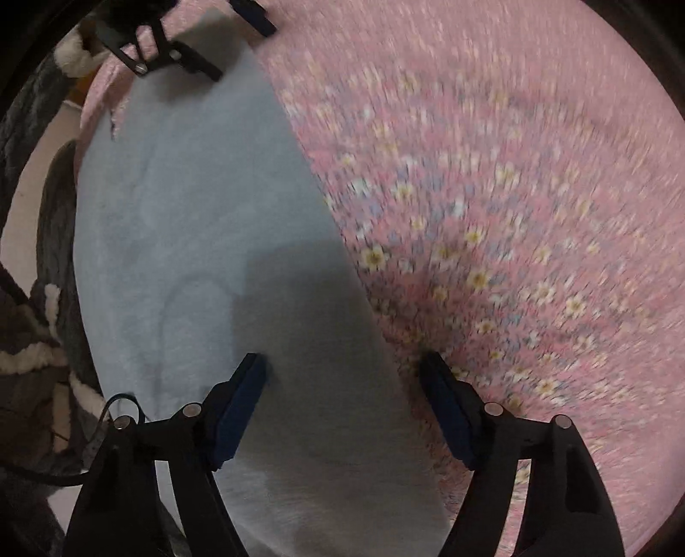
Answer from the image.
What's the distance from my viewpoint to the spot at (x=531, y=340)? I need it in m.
~0.100 m

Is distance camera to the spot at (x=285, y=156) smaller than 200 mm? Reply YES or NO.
YES

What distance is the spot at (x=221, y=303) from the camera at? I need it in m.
~0.131 m

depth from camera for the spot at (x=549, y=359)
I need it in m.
~0.096 m

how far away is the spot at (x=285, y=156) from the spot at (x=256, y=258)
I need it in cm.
~5.9 cm

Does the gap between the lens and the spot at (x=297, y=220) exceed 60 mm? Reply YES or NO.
YES

